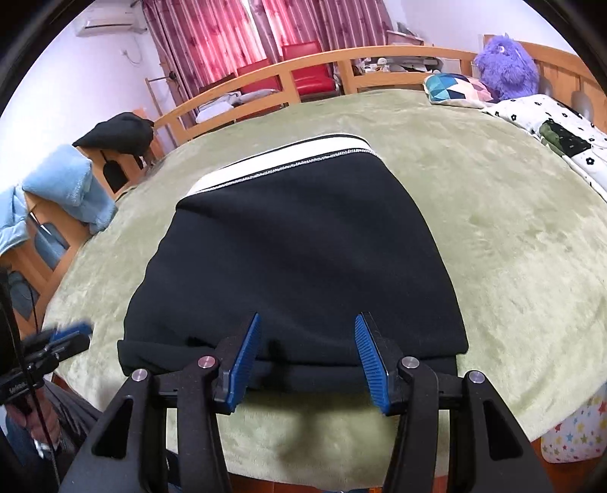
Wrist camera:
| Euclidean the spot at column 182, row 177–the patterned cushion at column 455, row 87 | 108.1cm |
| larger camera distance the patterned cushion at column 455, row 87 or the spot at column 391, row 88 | the spot at column 391, row 88 |
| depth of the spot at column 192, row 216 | 26.7cm |
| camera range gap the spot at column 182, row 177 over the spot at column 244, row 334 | 59.3cm |
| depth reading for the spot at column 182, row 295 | 19.4cm |
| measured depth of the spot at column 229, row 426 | 15.7cm |
